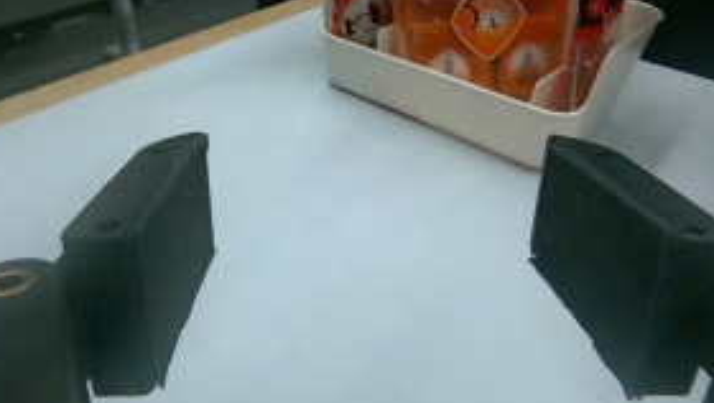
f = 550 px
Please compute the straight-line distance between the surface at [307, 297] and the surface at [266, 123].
18.1 cm.

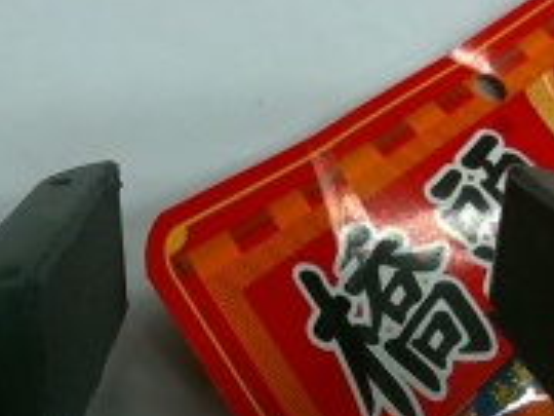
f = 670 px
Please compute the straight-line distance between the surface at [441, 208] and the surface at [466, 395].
3.6 cm.

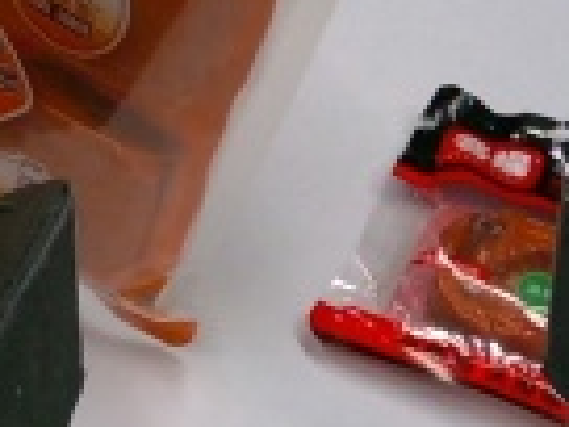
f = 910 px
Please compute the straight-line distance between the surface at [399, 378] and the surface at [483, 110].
15.0 cm.

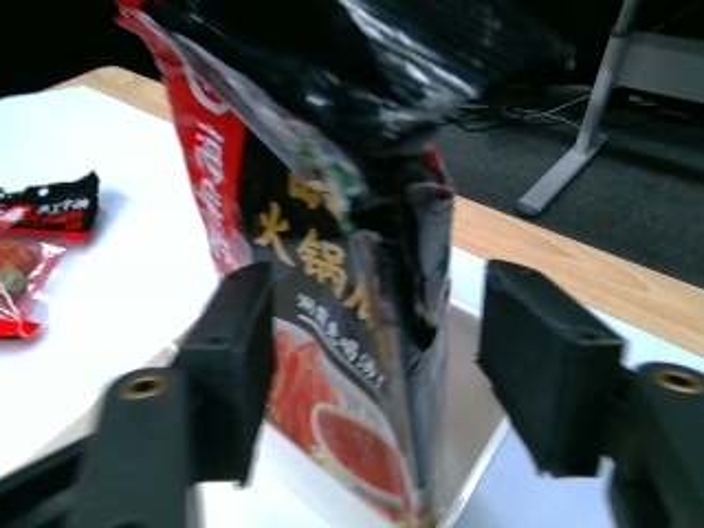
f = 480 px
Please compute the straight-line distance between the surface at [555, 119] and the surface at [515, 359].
187.7 cm.

